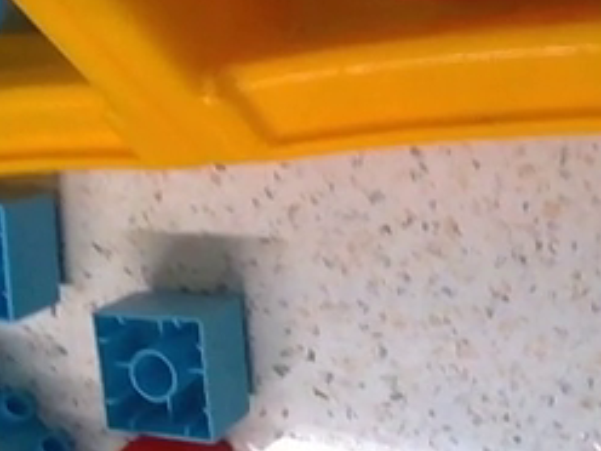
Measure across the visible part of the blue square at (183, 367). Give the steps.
True size ~ 3.7 cm
Edges: (100, 367), (248, 367)
Apparent size = 248 - 100 = 148 px
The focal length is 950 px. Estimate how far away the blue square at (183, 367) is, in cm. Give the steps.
Depth = focal length * true size / apparent size = 950 * 3.7 / 148 = 23.8 cm
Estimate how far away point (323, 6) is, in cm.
21.0
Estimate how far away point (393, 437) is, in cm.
23.9
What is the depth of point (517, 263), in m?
0.220
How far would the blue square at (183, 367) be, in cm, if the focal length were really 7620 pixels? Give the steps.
Depth = focal length * true size / apparent size = 7620 * 3.7 / 148 = 190.5 cm
